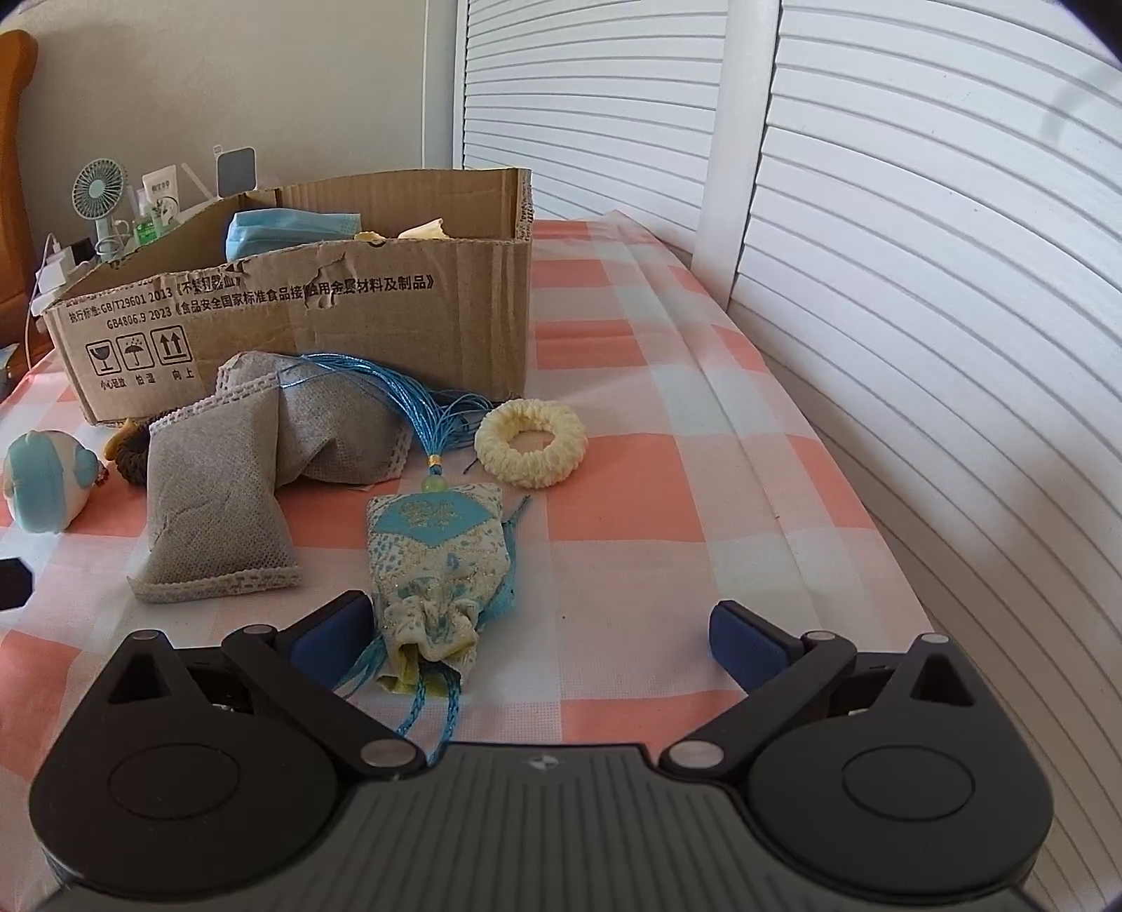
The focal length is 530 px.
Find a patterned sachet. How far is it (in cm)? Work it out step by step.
Position in the image: (439, 562)
Edge pixels: (370, 584), (511, 573)
Size in the image = sqrt((511 - 370)^2 + (584 - 573)^2) = 141 px
Actual size ≈ 4.0 cm
Distance from the camera = focal length * actual size / size in the image = 530 * 4.0 / 141 = 15.0 cm
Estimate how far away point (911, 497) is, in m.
0.282
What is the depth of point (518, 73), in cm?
60.3
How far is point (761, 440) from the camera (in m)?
0.215
